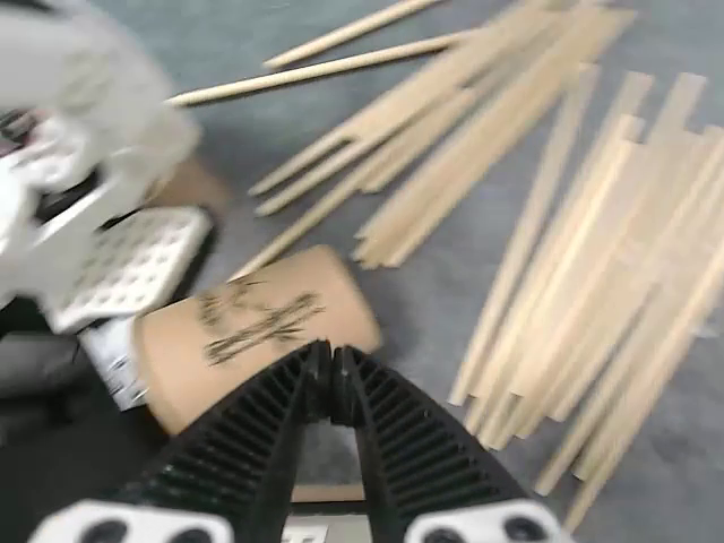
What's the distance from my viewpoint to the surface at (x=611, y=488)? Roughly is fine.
around 249mm
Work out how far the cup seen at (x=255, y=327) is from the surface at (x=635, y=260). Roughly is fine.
around 191mm
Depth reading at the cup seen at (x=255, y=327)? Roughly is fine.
around 197mm
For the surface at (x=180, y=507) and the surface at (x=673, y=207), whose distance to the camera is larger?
the surface at (x=673, y=207)
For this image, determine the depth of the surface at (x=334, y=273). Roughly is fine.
around 207mm
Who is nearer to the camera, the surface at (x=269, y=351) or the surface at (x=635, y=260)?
the surface at (x=269, y=351)
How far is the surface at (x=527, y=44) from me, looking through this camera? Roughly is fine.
around 272mm
